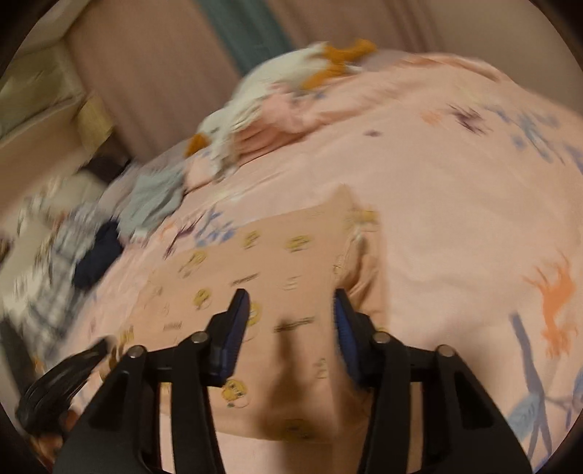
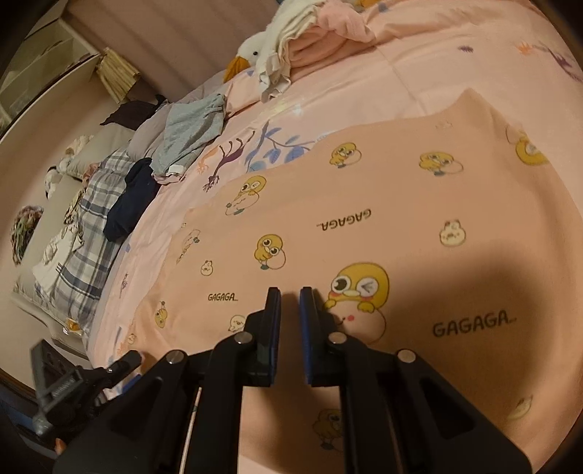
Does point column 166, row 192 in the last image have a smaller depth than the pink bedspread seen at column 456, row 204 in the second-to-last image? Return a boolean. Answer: false
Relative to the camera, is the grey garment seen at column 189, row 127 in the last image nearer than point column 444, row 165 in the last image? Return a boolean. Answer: false
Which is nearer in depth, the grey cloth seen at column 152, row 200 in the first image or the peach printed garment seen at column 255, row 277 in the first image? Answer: the peach printed garment
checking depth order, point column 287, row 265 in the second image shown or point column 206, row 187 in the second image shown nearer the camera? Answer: point column 287, row 265 in the second image shown
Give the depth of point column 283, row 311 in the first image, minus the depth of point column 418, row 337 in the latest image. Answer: 9 centimeters
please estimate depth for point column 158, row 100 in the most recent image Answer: 109 centimeters
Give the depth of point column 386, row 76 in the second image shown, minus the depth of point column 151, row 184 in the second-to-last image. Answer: -43 centimeters
